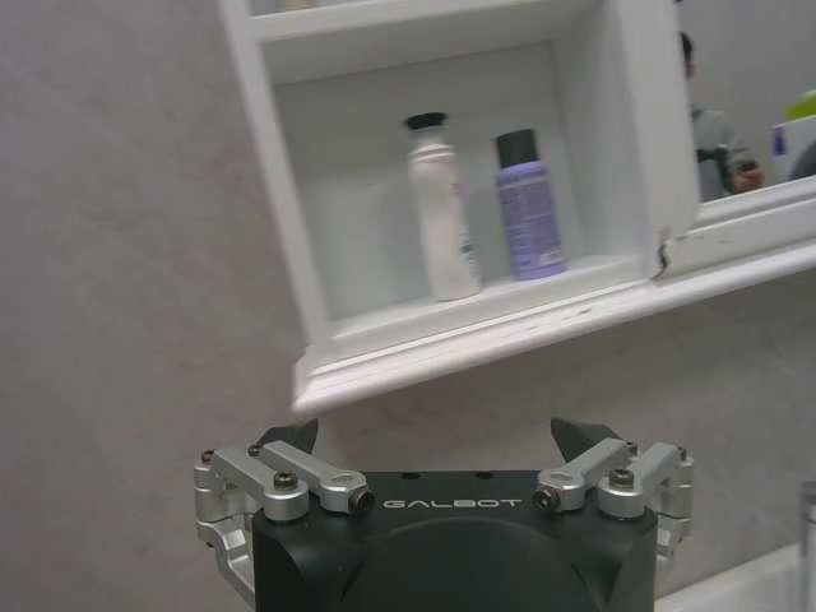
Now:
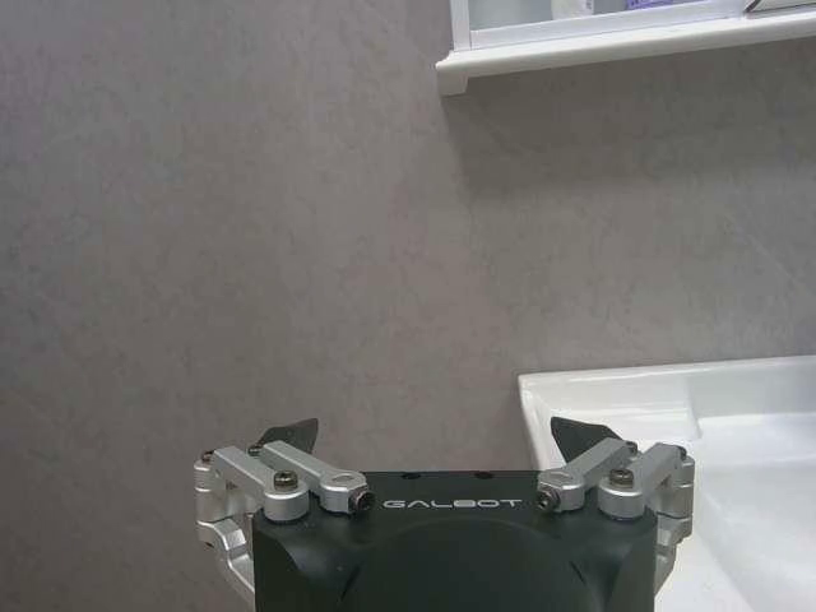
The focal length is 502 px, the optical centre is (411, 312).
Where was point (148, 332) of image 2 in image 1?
out of view
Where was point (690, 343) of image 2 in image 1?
out of view
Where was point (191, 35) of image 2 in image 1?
out of view
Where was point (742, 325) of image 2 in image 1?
out of view
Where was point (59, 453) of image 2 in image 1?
out of view
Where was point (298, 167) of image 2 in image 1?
out of view
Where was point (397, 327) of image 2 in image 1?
out of view
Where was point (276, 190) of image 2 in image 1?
out of view
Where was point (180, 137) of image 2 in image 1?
out of view
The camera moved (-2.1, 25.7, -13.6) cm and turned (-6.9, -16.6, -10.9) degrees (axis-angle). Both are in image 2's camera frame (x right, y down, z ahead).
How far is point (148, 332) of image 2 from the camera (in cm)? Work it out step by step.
In image 1: out of view, so can't triangulate
Depth by eye ≈ 9.9 cm
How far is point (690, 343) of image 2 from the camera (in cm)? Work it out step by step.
In image 1: out of view, so can't triangulate
Depth by eye ≈ 9.0 cm
